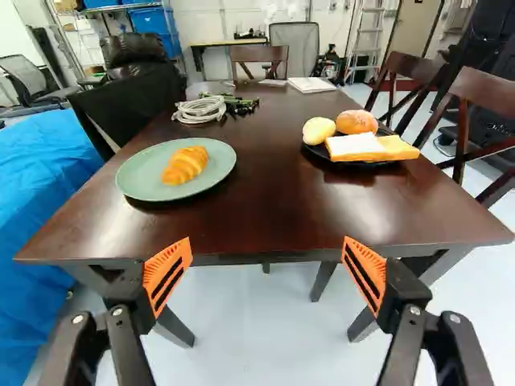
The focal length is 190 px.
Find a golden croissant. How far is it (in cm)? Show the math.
Location: (186, 165)
Edge pixels: (172, 153), (195, 176)
Span in the image = √((195 − 172)² + (176 − 153)²) = 33 px
Real span ≈ 6.7 cm
Distance from the camera = focal length × real span / span in the image = 190 × 6.7 / 33 = 38.6 cm
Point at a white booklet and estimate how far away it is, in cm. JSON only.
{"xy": [311, 84], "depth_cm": 95.4}
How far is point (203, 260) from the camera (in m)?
0.289
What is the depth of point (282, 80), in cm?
109.7
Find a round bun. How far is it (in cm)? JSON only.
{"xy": [356, 122], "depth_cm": 48.4}
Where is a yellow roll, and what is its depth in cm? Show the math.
Location: (319, 129)
Edge pixels: (302, 131), (335, 131)
Span in the image = 335 − 302 = 33 px
Real span ≈ 9.0 cm
Distance from the camera = focal length × real span / span in the image = 190 × 9.0 / 33 = 51.8 cm
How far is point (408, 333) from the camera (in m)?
0.094
